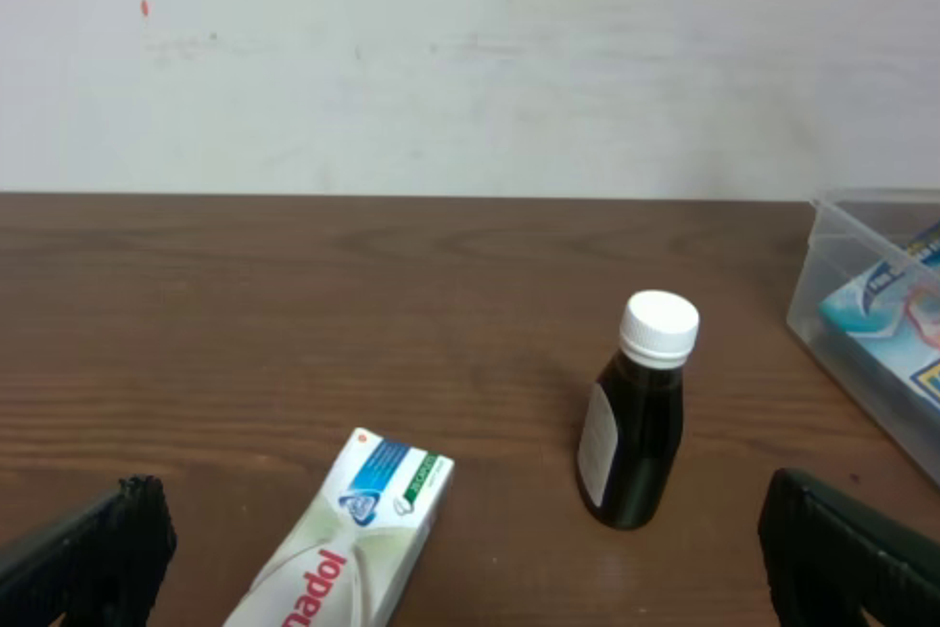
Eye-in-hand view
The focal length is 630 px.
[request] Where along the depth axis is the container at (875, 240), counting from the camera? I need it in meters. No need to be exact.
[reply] 0.35 meters
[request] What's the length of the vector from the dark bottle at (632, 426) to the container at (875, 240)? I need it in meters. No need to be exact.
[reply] 0.20 meters
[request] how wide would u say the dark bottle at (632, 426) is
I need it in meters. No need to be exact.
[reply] 0.04 meters
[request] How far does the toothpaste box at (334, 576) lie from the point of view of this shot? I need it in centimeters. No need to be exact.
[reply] 23 centimeters
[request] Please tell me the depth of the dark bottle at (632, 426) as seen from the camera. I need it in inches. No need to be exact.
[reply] 10 inches
